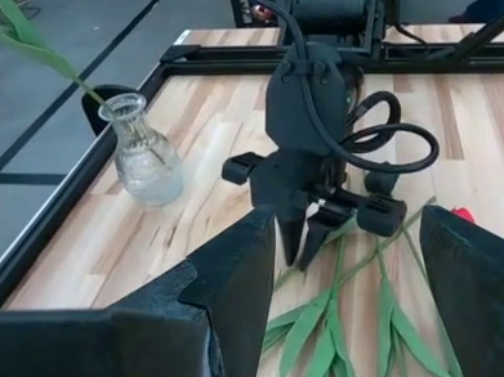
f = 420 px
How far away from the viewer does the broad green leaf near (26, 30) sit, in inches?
The broad green leaf near (26, 30) sits about 13.3 inches away.

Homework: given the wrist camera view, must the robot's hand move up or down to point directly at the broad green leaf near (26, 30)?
Up.

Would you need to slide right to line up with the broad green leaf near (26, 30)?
No.

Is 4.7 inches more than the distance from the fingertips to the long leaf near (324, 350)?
No.

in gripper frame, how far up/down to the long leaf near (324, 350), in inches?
The up/down move of the end effector in its own frame that lines it up with the long leaf near (324, 350) is 8.8 inches down.

